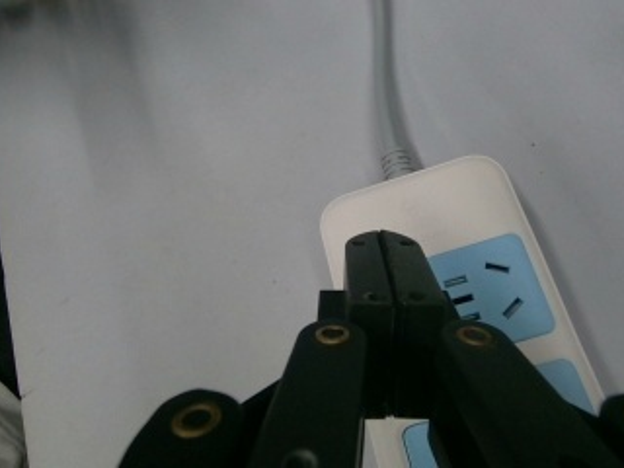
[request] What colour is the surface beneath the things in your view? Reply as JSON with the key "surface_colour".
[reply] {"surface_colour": "white"}
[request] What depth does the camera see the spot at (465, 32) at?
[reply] 20.2 centimeters
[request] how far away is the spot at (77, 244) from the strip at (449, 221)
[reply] 18.6 centimeters
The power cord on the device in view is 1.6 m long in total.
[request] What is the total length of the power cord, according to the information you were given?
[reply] 1.6 m
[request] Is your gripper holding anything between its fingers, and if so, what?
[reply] No, nothing; the fingers are closed
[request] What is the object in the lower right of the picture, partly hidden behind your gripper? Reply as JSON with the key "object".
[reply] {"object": "power strip"}
